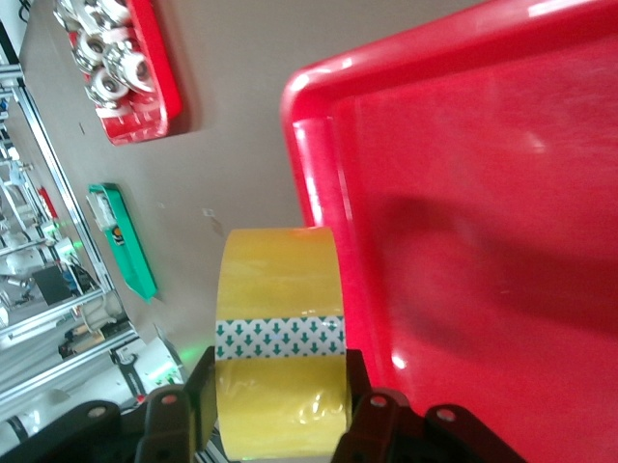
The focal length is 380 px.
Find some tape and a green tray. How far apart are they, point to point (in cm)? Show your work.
Tape: pixel (280, 370), depth ≈ 13.8 cm
Green tray: pixel (142, 286), depth ≈ 101.6 cm
Offset across the image ≈ 46.0 cm
Depth offset = 101.6 - 13.8 = 87.8 cm
Total distance = √(offset across the image² + depth offset²) = √(46.0² + 87.8²) = 99.1 cm
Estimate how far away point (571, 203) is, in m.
0.175
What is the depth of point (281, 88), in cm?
30.3
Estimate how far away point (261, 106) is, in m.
0.333
